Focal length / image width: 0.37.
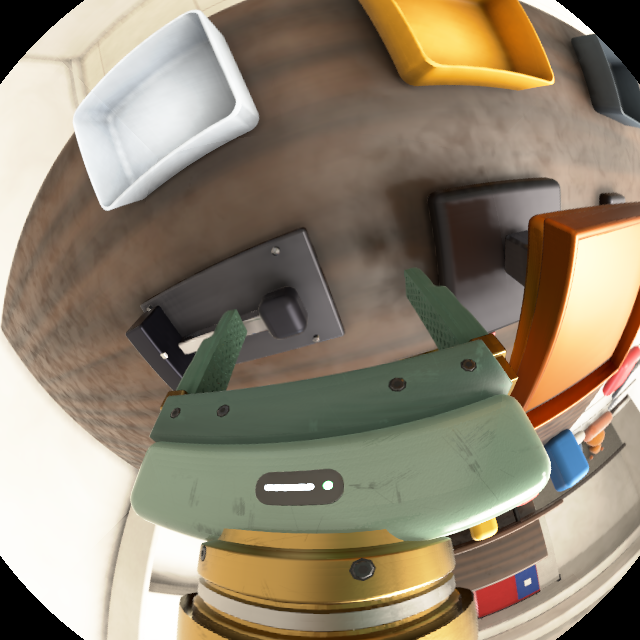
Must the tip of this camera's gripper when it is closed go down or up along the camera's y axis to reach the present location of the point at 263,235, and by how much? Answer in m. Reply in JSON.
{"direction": "up", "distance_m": 0.052}

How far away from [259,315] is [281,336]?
0.022m

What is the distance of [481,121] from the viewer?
10.8cm

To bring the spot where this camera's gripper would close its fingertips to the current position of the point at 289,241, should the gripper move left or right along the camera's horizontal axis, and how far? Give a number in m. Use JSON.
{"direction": "left", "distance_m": 0.022}

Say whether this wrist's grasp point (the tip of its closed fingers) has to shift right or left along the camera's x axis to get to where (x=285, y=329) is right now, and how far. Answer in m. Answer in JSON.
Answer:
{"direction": "left", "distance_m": 0.025}

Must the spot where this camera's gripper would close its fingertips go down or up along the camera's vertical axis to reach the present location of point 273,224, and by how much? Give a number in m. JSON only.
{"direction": "up", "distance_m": 0.058}

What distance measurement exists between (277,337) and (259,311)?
0.079 feet

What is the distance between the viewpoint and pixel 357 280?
0.190 m

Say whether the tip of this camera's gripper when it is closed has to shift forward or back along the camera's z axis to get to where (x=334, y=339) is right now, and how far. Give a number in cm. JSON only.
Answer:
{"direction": "forward", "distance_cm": 7.2}

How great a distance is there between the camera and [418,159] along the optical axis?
0.134 metres

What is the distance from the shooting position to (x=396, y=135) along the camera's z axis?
12.5 centimetres

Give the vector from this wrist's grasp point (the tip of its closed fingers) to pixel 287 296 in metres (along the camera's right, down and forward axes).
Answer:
(-0.022, -0.004, 0.007)

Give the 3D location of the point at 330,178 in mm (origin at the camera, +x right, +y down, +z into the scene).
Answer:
(7, -97, 145)

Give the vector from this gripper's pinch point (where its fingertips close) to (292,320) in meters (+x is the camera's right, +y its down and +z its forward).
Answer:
(-0.019, 0.012, 0.011)

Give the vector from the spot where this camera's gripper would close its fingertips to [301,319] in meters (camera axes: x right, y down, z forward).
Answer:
(-0.013, 0.011, 0.015)

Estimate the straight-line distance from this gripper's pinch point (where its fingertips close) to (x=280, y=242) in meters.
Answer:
0.053

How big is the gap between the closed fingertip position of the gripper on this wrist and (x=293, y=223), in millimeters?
63

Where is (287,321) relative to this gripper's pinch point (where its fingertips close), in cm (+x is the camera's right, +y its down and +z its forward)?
(-2.3, 1.3, 1.2)

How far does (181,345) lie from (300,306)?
0.376 feet

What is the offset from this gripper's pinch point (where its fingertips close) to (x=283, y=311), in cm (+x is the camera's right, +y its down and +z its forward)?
(-2.5, 0.6, 0.7)
